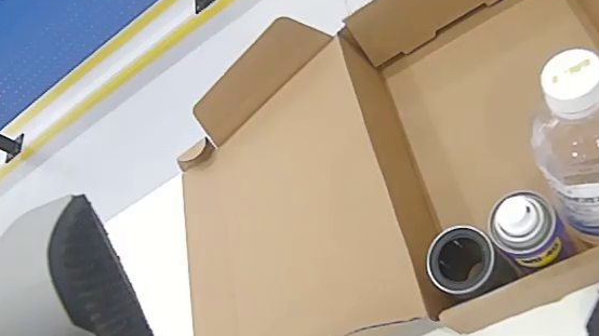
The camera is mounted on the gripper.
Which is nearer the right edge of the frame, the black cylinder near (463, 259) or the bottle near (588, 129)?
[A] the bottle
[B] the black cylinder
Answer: [A]
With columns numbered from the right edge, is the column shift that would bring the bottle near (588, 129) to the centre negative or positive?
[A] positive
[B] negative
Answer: [A]
